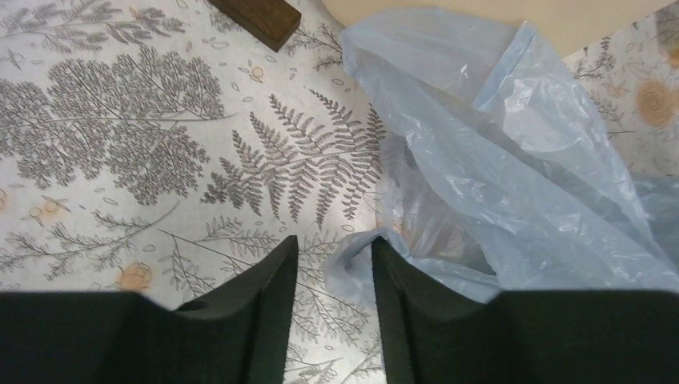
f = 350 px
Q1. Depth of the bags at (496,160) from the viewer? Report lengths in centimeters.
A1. Its depth is about 17.7cm.

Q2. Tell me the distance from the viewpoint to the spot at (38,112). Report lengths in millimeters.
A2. Depth: 216mm.

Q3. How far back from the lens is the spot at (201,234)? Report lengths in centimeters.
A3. That's 22.9cm.

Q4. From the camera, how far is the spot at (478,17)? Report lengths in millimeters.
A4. Roughly 176mm from the viewpoint.

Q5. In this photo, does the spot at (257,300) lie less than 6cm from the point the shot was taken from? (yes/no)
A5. no

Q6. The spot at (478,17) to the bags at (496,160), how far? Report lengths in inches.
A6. My estimate is 2.9in.

